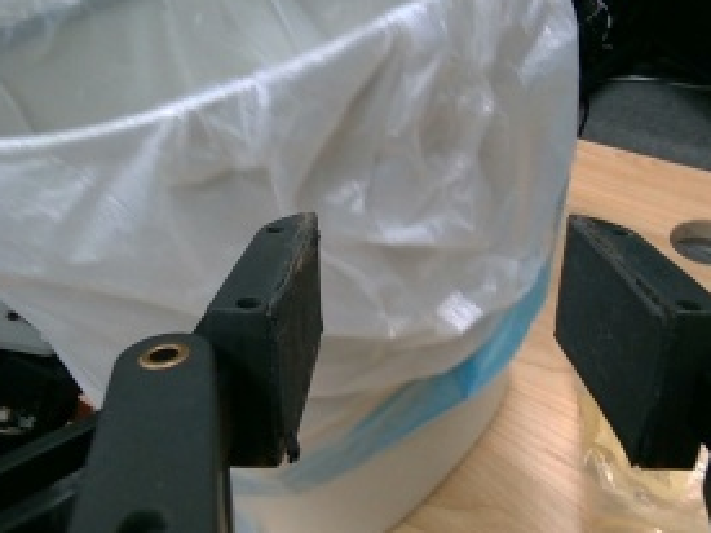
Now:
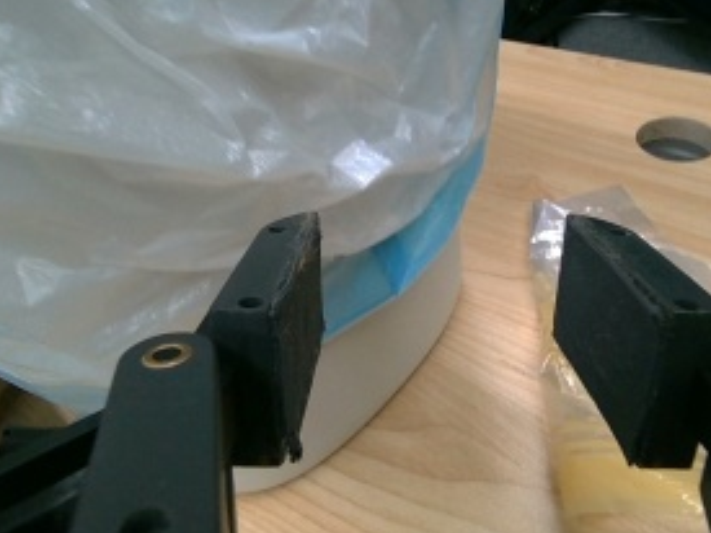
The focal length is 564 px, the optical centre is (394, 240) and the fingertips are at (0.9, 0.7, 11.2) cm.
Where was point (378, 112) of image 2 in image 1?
[472, 269]
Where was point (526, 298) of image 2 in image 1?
[566, 390]
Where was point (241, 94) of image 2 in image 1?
[384, 276]
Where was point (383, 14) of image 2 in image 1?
[482, 196]
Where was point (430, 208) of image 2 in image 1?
[499, 329]
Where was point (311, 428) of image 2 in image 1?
[375, 501]
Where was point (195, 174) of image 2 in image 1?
[353, 340]
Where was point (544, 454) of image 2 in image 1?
out of view
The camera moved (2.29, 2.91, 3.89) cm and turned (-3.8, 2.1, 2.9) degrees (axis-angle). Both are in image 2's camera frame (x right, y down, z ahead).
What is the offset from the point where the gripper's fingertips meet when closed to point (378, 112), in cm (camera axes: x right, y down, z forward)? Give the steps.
In image 1: (472, 269)
Lens distortion: small
Corrected for the turn = (472, 269) rotated by (3.8, -2.1, -2.9) degrees = (451, 228)
Disparity in y = 228 − 112 = 116 px
Pixels from centre = 228 − 240 = -12 px
Depth = (focal length × move down − pixels from centre × move ahead) / disparity = (564 × 2.91 − (-12) × 3.89) / 116 = (1641.24 − (-46.68)) / 116 = 1687.92 / 116 = 14.6 cm
Right of the camera = (x − centre x) × depth / focal length = (378 − 394) × 14.6 / 564 = -0.4 cm
Down from the camera = (y − centre y) × depth / focal length = (112 − 240) × 14.6 / 564 = -3.3 cm
From the fingertips = (right, down, depth) − fingertips = (-0.4, -3.3, 14.6) − (0.9, 0.7, 11.2) = (-1.3, -4.0, 3.4) cm
Would the fingertips close on that exact spot? no
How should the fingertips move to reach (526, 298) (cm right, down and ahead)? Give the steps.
In image 1: (566, 390)
Lens distortion: small
Corrected for the turn = (566, 390) rotated by (3.8, -2.1, -2.9) degrees = (548, 341)
Disparity in y = 341 − 298 = 43 px
Pixels from centre = 341 − 240 = 101 px
Depth = (focal length × move down − pixels from centre × move ahead) / disparity = (564 × 2.91 − 101 × 3.89) / 43 = (1641.24 − 392.89) / 43 = 1248.35 / 43 = 29.0 cm
Right of the camera = (x − centre x) × depth / focal length = (526 − 394) × 29.0 / 564 = 6.8 cm
Down from the camera = (y − centre y) × depth / focal length = (298 − 240) × 29.0 / 564 = 3.0 cm
From the fingertips = (right, down, depth) − fingertips = (6.8, 3.0, 29.0) − (0.9, 0.7, 11.2) = (5.9, 2.3, 17.8) cm
Would the fingertips close on that exact spot? no
